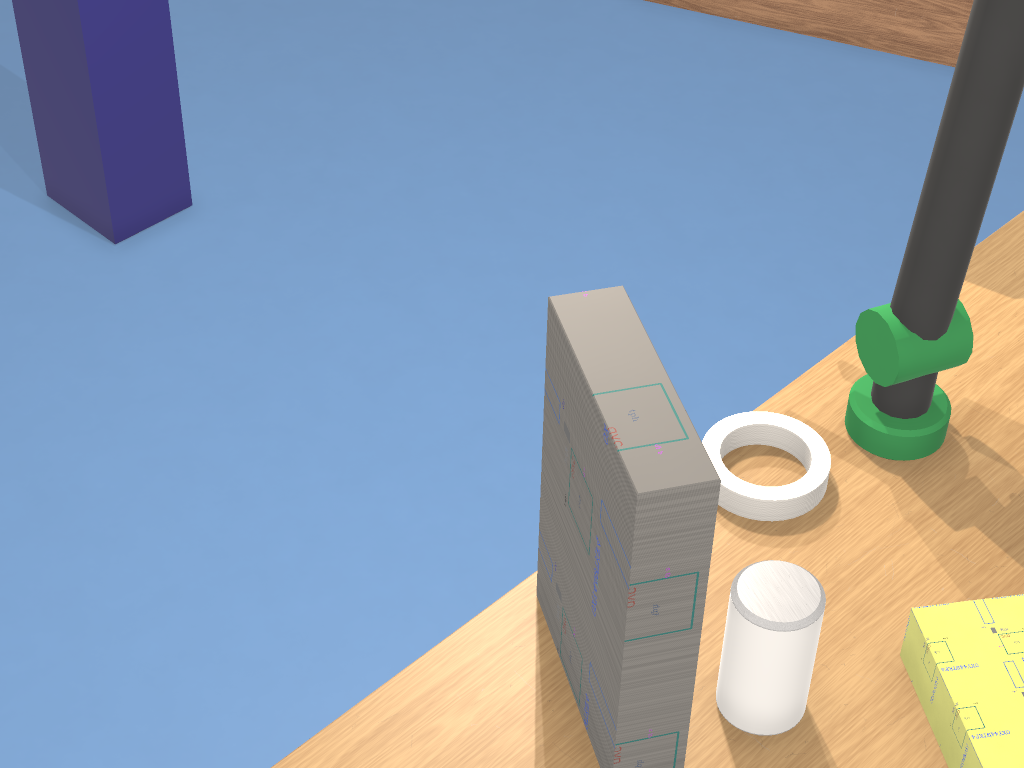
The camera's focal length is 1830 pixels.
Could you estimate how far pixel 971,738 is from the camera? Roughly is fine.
126 centimeters
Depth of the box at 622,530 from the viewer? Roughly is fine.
114 centimeters
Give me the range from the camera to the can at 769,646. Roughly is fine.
126 centimeters
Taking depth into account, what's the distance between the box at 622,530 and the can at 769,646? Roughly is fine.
19 centimeters
